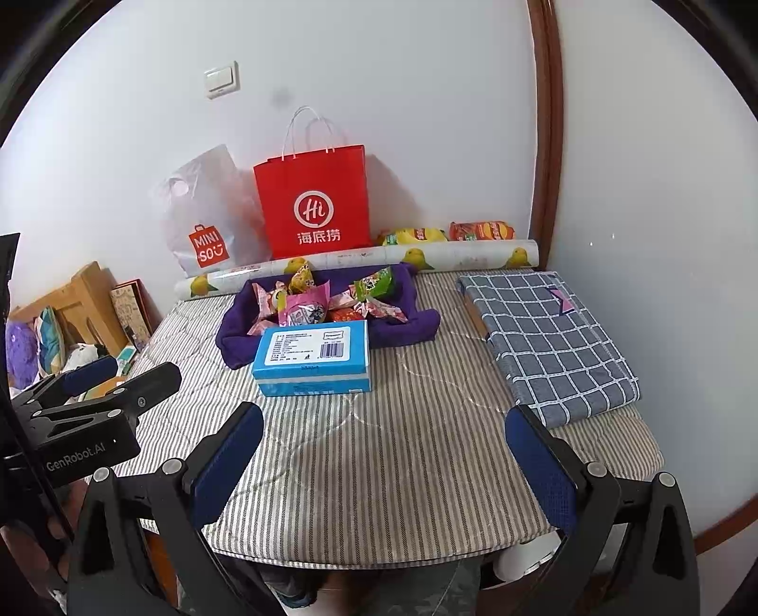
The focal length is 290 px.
Would a person carrying the grey checked cloth at (562,366) over to the purple fabric tray at (238,347) have to move it toward the right or the left side of the photo? left
i need to know: does the blue box at (325,358) go farther from the camera or closer to the camera when it's moved to the red paper bag at (314,197)? farther
Estimate the width of the blue box at (325,358): is it below 5 in? Yes
If we moved the white plastic bag at (212,219) instead of the camera, which way sideways would it need to go to be horizontally centred in the photo? right
Does the red paper bag at (314,197) need to move down or up in the image so that it reaches the purple fabric tray at (238,347)? down
Against the grey checked cloth at (562,366), is the red paper bag at (314,197) positioned right or left in this shot? left
Toward which side of the frame must the grey checked cloth at (562,366) be moved to get to the blue box at (325,358)? Say left or right. left
Vertically in the image, from the blue box at (325,358) to the white plastic bag at (212,219): up or down? up
